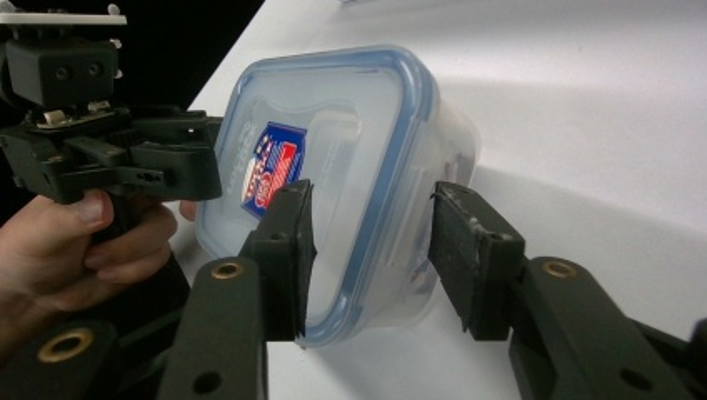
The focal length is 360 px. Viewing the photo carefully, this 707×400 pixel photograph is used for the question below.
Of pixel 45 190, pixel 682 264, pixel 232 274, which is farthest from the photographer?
pixel 45 190

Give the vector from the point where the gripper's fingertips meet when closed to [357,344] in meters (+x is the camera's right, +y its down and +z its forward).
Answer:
(-0.007, 0.051, 0.037)

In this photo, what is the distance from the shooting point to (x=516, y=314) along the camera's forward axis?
2.81 inches

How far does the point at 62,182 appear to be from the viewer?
0.504 ft

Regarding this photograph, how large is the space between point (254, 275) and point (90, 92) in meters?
0.21

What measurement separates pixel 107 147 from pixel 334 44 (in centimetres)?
18.7

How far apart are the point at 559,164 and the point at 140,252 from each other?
0.786ft

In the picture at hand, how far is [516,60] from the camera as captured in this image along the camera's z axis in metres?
0.16

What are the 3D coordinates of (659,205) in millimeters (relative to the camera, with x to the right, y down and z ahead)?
(86, 1, 101)

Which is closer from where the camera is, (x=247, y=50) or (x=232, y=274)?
(x=232, y=274)

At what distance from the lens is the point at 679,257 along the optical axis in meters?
0.09

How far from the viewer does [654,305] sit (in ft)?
0.30

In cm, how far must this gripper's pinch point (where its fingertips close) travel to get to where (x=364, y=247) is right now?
1.9

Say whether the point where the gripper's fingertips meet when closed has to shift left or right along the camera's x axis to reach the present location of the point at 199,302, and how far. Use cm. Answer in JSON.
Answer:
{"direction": "left", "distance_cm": 3.5}

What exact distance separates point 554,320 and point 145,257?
0.25 meters

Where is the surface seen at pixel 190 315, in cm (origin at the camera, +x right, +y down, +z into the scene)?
(-2.6, 1.9, 5.8)

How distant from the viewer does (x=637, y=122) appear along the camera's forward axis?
11.4 centimetres

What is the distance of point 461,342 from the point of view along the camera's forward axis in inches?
4.80

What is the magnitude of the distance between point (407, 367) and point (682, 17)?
150mm

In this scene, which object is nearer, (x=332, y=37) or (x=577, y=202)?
(x=577, y=202)

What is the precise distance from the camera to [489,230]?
74 mm

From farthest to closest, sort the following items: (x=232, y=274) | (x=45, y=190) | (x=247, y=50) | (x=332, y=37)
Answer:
(x=247, y=50)
(x=332, y=37)
(x=45, y=190)
(x=232, y=274)

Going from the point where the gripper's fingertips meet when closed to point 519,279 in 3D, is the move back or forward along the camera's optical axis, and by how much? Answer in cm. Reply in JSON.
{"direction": "back", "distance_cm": 3.8}

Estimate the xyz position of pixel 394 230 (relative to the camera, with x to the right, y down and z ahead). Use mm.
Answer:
(11, 8, 97)

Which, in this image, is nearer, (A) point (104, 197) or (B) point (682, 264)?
(B) point (682, 264)

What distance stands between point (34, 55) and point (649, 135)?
10.34 inches

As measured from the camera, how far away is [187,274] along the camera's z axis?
0.29m
